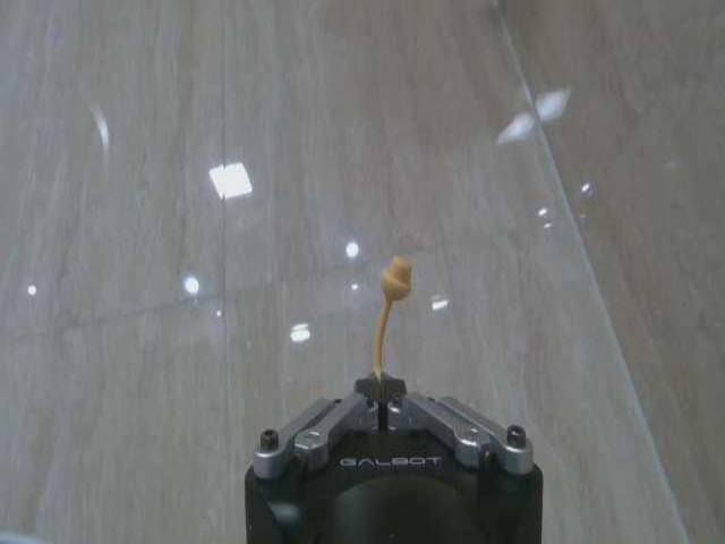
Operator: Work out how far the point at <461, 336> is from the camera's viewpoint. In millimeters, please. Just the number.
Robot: 459
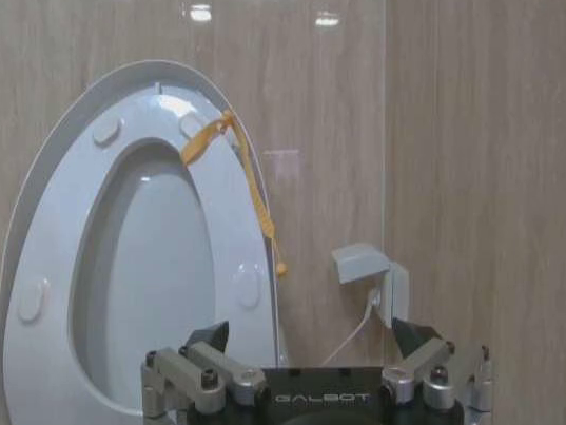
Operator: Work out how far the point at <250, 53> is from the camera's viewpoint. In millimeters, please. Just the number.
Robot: 823
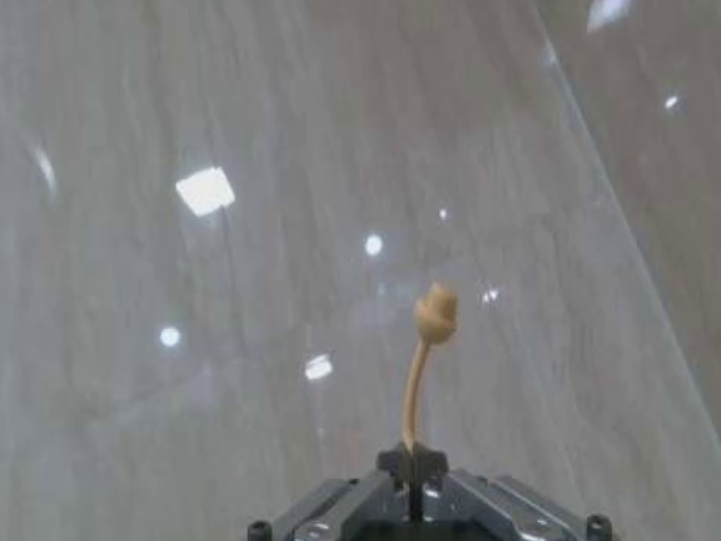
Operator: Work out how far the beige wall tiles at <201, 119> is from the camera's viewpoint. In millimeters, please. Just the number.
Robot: 756
